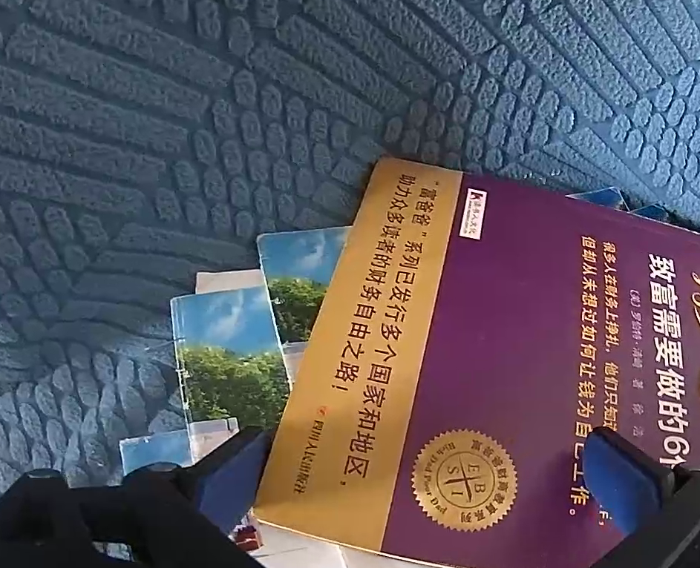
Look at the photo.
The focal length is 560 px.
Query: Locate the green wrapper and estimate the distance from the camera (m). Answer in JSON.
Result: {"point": null, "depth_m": null}
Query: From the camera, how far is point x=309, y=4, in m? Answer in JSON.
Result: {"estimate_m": 0.158}
